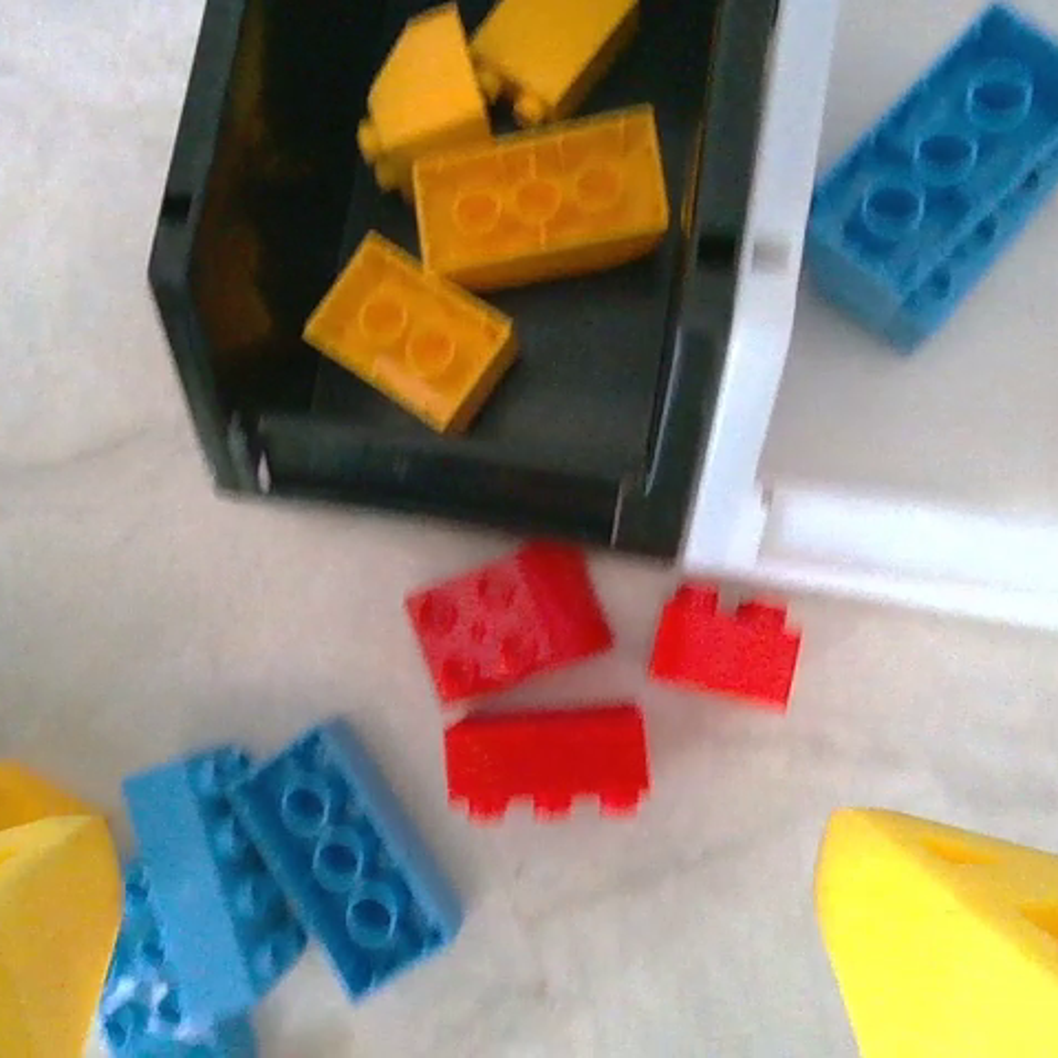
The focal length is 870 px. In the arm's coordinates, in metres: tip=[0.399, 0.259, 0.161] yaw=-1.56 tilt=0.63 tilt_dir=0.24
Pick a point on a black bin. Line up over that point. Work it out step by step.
Black bin: at (199, 245)
Spot straight below the gripper: (542, 751)
Error right in the image ≈ -0.068 m
Error up in the image ≈ 0.111 m
Image right, in the arm's axes = (cos(yaw), sin(yaw)) = (cos(-1.56), sin(-1.56)) = (0.011, -1.000)
Image up, in the arm's axes = (-sin(yaw), cos(yaw)) = (1.000, 0.011)
Move = error right × image right + error up × image up = -0.068 × (0.011, -1.000) + 0.111 × (1.000, 0.011) = (0.110, 0.069) m
Target = tip + move = (0.399, 0.259) + (0.110, 0.069) = (0.509, 0.328) m
Distance to move = √(0.110² + 0.069²) = 0.130 m
Lined up to begin with (within 0.02 m)? 0.130 ≥ 0.02, so no
